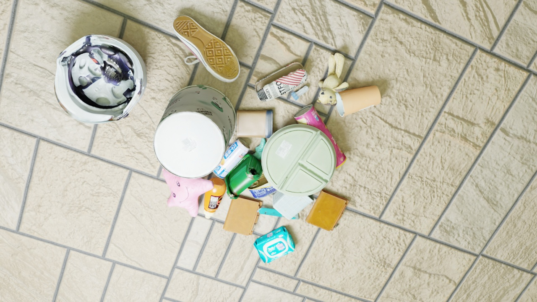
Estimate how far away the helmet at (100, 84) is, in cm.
108.0
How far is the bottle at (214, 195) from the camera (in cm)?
127.2
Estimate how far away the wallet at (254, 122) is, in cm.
120.3
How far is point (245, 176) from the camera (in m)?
1.177
